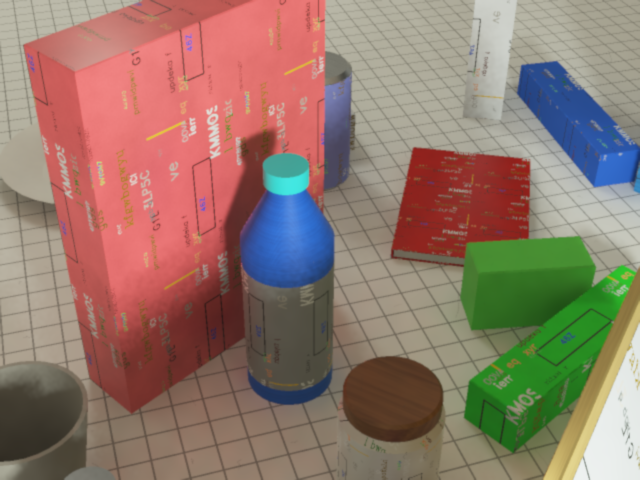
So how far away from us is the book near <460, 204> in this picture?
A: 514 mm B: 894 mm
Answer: B
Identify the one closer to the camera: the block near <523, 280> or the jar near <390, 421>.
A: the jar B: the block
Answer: A
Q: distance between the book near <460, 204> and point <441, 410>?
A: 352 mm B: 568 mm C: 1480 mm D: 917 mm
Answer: A
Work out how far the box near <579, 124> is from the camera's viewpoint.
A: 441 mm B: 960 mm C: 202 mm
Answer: B
